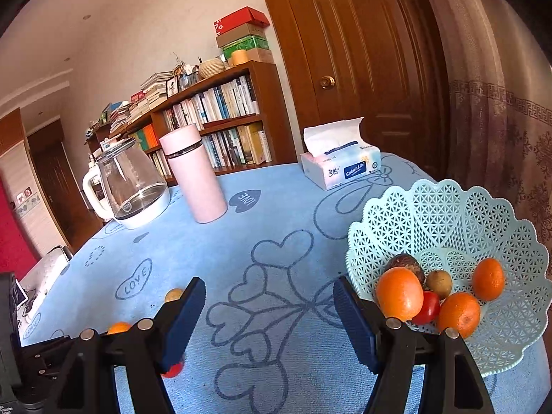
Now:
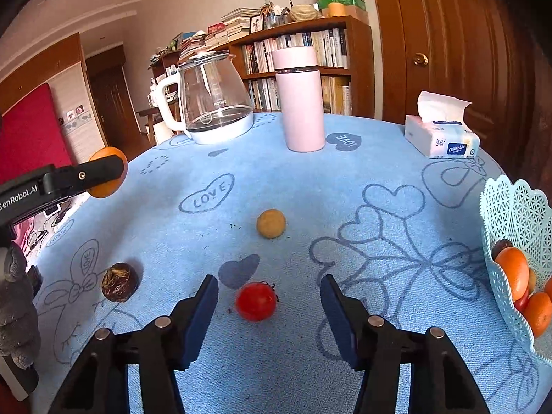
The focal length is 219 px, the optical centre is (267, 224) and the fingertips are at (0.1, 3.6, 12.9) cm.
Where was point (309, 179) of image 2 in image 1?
[208, 251]
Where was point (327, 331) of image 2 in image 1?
[222, 378]
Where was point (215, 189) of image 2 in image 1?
[138, 275]
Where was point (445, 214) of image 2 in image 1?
[336, 247]
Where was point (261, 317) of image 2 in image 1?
[175, 374]
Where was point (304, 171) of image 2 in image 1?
[204, 243]
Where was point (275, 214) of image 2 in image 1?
[176, 293]
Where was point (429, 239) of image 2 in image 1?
[314, 280]
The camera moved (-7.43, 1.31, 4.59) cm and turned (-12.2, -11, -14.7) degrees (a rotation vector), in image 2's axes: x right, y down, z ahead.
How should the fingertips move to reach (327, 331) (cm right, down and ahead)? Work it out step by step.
Same point in image 1: (222, 378)
Lens distortion: too large to triangulate
Estimated depth ≈ 12.9 cm
Right of the camera ≈ 4.0 cm
Down from the camera ≈ 7.1 cm
From the fingertips = (right, down, depth) - fingertips = (4.0, 7.1, 12.9) - (0.1, 3.6, 12.9) = (3.9, 3.5, 0.0) cm
Is that point where the fingertips would close? no
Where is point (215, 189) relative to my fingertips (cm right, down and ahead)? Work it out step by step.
Same point in image 1: (138, 275)
Lens distortion: too large to triangulate
Estimated depth ≈ 27.4 cm
Right of the camera ≈ -6.8 cm
Down from the camera ≈ -4.5 cm
From the fingertips = (right, down, depth) - fingertips = (-6.8, -4.5, 27.4) - (0.1, 3.6, 12.9) = (-6.9, -8.1, 14.5) cm
Is that point where the fingertips would close? no
